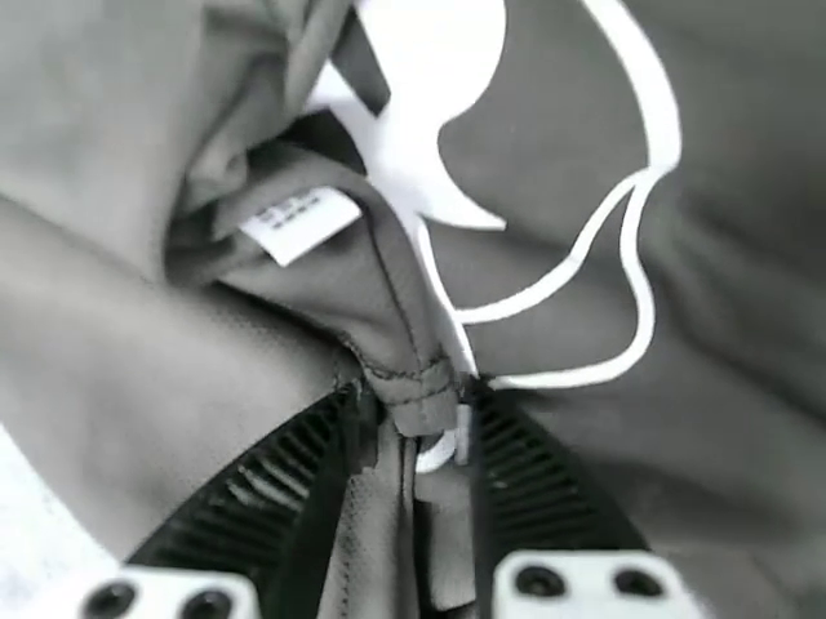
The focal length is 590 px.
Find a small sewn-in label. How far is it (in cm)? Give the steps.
Position in the image: (298, 219)
Edges: (287, 198), (317, 245)
Size in the image = sqrt((317 - 287)^2 + (245 - 198)^2) = 56 px
Actual size ≈ 1.3 cm
Distance from the camera = focal length * actual size / size in the image = 590 * 1.3 / 56 = 13.7 cm
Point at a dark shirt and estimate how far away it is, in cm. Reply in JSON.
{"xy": [724, 231], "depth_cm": 11.5}
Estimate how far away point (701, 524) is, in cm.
18.5
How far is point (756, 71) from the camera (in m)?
0.101
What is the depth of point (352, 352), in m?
0.172
